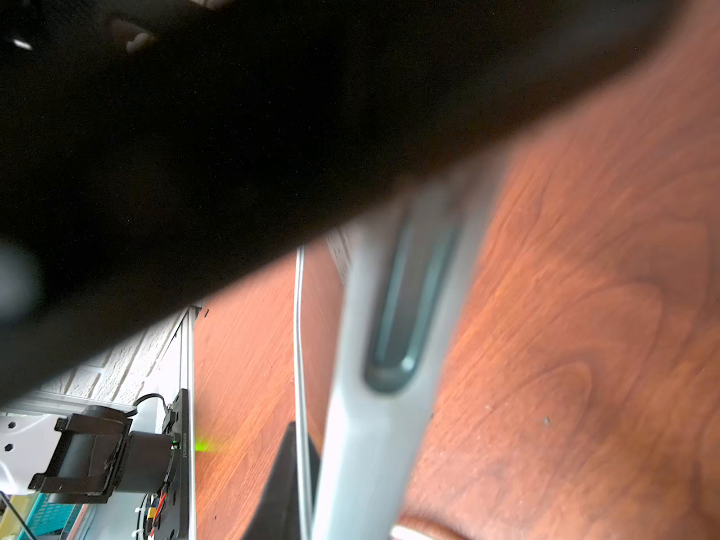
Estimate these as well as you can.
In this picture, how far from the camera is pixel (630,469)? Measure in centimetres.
Approx. 11.7 cm
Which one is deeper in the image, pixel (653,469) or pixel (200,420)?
Pixel (200,420)
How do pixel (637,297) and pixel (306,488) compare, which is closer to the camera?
Pixel (306,488)
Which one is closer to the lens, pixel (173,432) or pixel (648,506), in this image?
Pixel (648,506)
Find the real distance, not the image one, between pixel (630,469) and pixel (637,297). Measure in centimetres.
Approx. 5.7 cm
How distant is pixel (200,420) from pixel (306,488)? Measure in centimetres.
Approx. 40.2 cm
